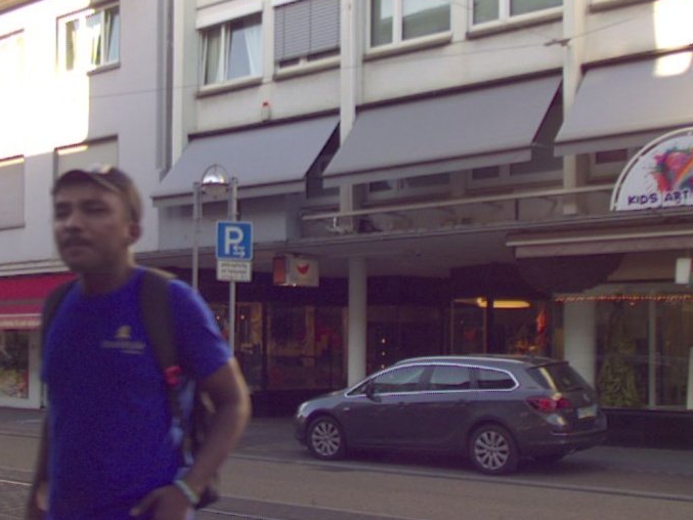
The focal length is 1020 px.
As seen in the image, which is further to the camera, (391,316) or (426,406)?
(391,316)

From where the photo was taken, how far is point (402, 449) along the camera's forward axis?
46.3ft

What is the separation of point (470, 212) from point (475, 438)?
236 inches

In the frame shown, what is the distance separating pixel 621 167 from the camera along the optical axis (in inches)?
680

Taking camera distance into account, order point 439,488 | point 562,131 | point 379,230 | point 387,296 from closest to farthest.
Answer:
1. point 439,488
2. point 562,131
3. point 379,230
4. point 387,296

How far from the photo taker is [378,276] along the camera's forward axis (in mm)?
22685

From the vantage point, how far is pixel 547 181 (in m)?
18.0

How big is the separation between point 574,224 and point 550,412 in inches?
133

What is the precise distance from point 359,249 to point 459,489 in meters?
6.35

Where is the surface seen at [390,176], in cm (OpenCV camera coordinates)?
(72, -140, 1808)

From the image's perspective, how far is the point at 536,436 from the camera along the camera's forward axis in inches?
511

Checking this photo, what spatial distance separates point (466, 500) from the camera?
36.9 ft

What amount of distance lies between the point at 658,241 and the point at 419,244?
389 cm

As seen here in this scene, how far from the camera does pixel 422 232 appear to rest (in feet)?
63.0

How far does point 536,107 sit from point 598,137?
1.75 meters

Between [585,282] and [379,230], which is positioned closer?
[585,282]

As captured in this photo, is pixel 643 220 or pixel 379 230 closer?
pixel 643 220

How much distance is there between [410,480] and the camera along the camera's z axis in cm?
1338

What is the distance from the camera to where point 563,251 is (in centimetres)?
1568

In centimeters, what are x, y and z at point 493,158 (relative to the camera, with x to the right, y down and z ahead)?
(233, -157, 1693)

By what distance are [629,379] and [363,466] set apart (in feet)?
16.0

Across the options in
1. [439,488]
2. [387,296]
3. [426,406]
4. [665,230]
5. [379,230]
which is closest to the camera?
[439,488]

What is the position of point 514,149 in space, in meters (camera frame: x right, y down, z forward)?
(2.61, -1.67, 16.73)
